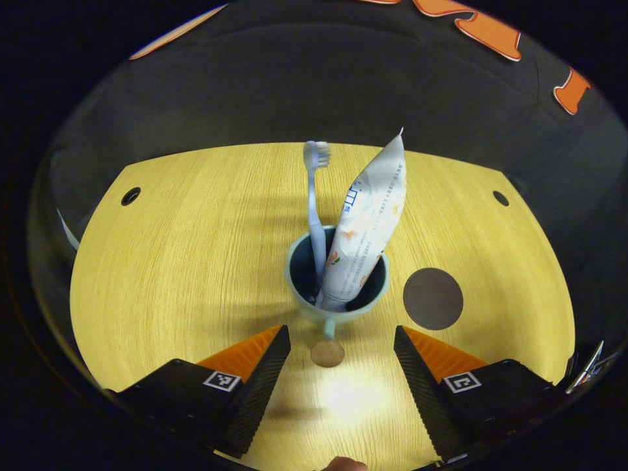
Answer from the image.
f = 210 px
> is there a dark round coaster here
yes
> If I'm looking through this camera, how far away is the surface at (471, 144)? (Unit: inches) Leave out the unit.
14.8
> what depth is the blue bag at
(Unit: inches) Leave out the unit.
blue bag not visible
